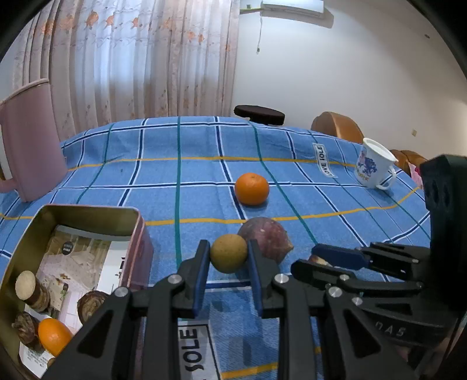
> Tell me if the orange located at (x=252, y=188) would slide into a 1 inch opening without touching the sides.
nope
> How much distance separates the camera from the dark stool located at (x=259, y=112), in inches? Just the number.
70.9
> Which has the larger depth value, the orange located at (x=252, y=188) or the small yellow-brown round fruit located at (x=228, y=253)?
orange
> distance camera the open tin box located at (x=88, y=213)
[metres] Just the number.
0.141
